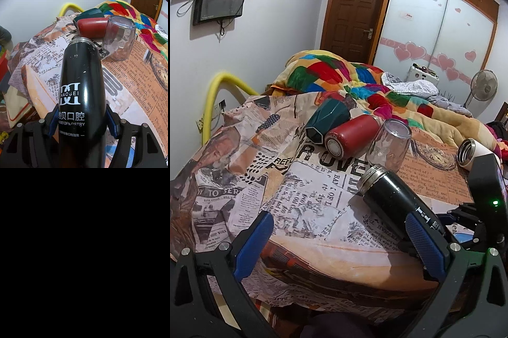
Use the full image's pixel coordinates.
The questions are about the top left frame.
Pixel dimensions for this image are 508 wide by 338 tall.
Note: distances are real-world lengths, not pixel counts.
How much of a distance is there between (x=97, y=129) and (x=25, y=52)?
1.390 feet

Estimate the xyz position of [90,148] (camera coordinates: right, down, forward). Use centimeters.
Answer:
(0.7, 6.5, 6.1)

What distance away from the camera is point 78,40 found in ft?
0.373

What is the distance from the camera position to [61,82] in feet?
0.326

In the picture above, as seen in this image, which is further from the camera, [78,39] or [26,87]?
[26,87]

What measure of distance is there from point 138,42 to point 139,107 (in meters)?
0.197

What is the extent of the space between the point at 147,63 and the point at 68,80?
0.202m

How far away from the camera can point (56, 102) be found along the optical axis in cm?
14.2

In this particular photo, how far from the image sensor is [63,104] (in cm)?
8.3

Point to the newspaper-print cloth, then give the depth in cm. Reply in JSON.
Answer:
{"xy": [142, 80], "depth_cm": 14.1}

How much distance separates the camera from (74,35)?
8.59 inches

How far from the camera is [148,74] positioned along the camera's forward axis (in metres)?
0.144

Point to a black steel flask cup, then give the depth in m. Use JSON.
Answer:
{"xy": [81, 77], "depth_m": 0.088}

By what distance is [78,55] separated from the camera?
0.332 ft

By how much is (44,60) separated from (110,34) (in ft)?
0.563

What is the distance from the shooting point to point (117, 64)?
0.160 m

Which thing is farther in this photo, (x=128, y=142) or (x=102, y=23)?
(x=102, y=23)

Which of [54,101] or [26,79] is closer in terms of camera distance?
[54,101]

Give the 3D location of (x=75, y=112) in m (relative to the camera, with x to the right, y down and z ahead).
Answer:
(-0.008, 0.028, 0.074)
